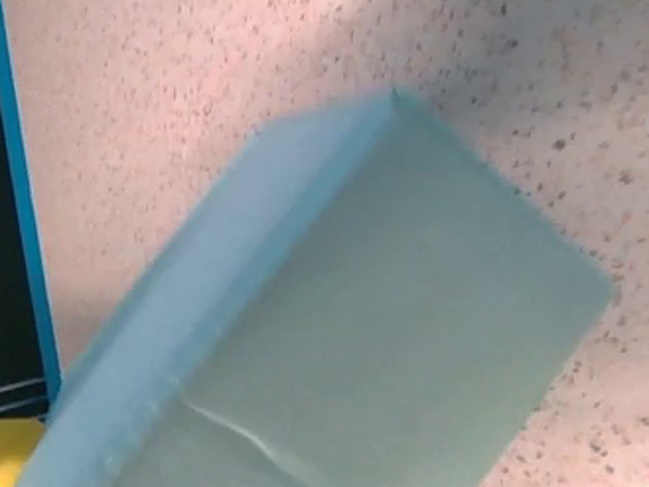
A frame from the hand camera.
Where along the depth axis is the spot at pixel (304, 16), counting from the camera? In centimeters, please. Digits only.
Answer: 33.4
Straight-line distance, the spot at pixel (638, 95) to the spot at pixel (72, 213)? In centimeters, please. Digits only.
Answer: 48.8
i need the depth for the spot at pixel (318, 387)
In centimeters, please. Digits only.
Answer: 10.4
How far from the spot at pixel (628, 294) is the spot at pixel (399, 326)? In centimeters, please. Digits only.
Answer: 15.3
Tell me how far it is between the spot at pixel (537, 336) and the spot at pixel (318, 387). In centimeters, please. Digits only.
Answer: 3.3
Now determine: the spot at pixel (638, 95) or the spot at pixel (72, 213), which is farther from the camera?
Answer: spot at pixel (72, 213)
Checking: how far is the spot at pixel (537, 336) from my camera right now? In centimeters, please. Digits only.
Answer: 11.3
